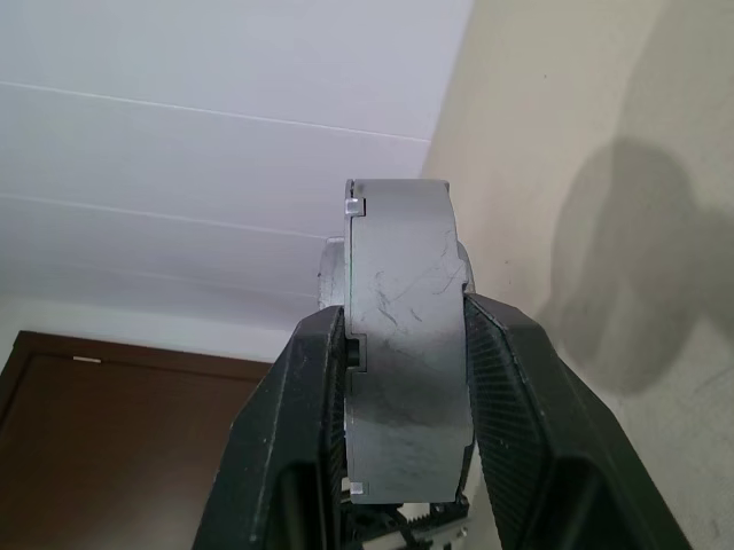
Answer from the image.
* **the spot at column 342, row 393 camera range:** 3 inches.
* **farther from camera (the spot at column 687, row 377 vs the housing at column 404, row 345):** The spot at column 687, row 377.
* **depth difference (the spot at column 587, row 230 farther than the spot at column 468, row 321):** 4 inches.
* **real distance the spot at column 587, row 230 to the housing at column 404, row 345:** 5 inches.
* **range the spot at column 574, row 276 to the spot at column 710, row 366:** 3 inches.
